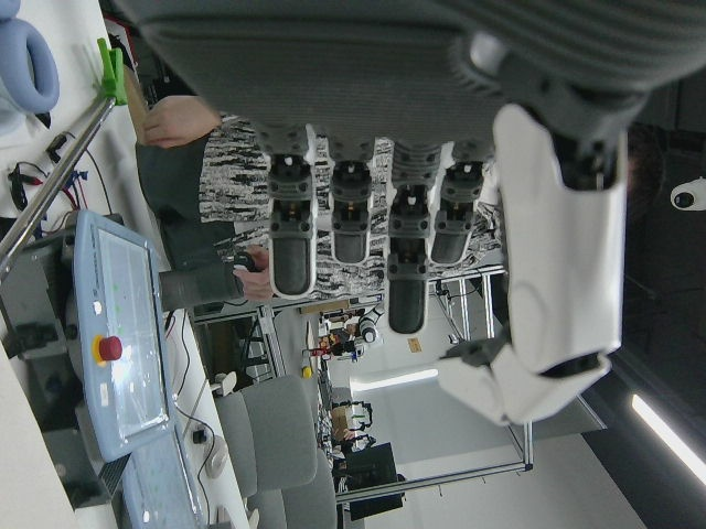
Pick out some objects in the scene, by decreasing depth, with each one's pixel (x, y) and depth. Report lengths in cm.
1. gray office chair: [268, 430], 209.5 cm
2. green clamp: [113, 85], 95.8 cm
3. metal rod: [22, 229], 51.7 cm

